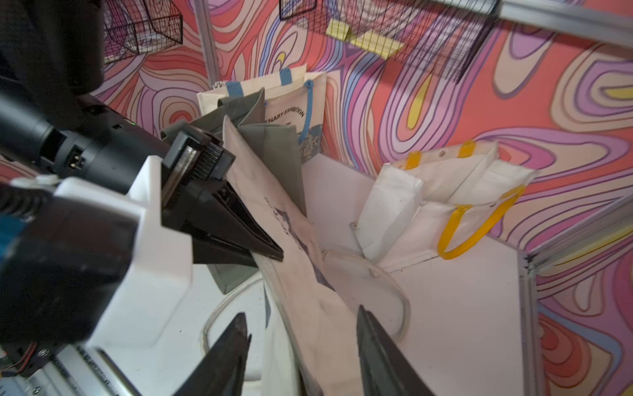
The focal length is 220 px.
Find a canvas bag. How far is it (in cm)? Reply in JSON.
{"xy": [462, 176], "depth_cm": 56.9}
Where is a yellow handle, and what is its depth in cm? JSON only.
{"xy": [449, 254], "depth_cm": 50.8}
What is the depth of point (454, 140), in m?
0.591
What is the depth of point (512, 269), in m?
0.584
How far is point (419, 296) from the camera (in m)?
0.513
